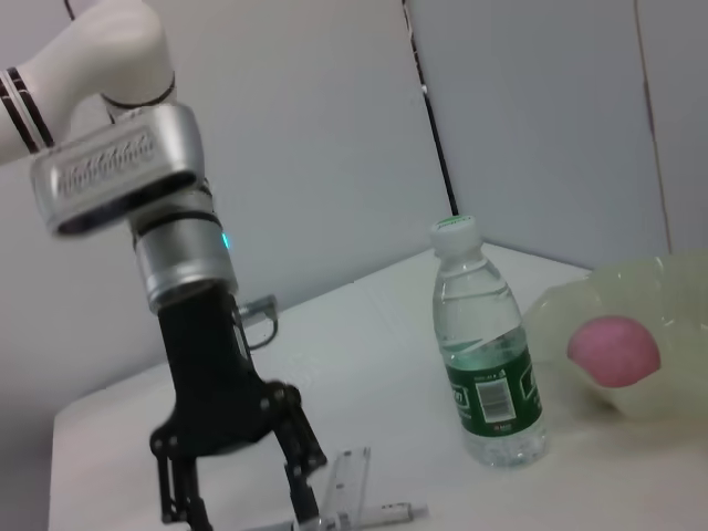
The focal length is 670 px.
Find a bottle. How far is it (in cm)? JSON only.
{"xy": [480, 334], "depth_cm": 44.5}
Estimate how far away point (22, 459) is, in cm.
84.9
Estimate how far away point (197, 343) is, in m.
0.411
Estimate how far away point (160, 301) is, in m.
0.412
